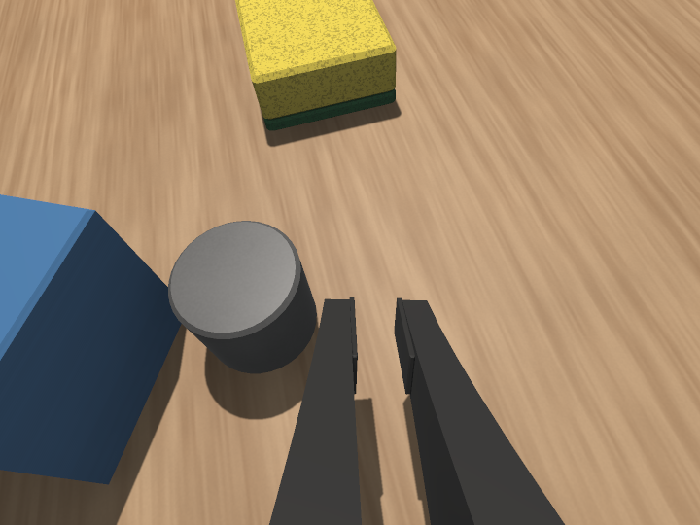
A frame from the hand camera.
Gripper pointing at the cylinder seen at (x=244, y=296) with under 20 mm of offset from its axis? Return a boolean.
False
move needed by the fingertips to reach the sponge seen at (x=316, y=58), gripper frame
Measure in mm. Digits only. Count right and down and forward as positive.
[-18, -58, 99]
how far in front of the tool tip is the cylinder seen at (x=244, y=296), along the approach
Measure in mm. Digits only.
7
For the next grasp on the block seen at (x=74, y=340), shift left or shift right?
left
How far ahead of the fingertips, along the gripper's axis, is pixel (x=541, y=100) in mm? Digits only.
109
